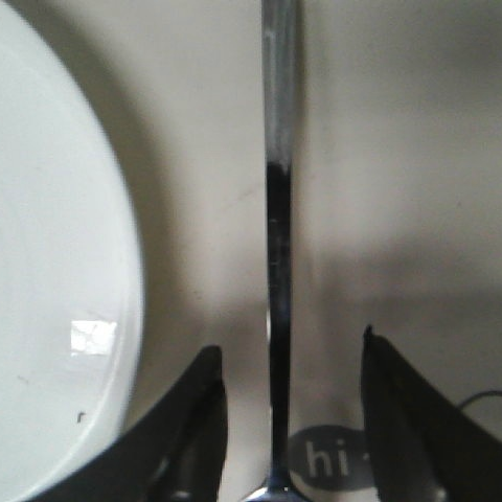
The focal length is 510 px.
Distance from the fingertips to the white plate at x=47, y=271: 82 mm.
